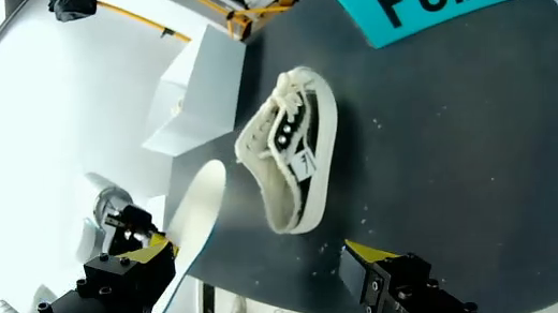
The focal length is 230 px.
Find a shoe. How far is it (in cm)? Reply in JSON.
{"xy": [291, 148], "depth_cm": 28.4}
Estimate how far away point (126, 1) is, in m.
1.402
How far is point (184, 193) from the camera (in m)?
0.678
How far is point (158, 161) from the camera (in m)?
1.553
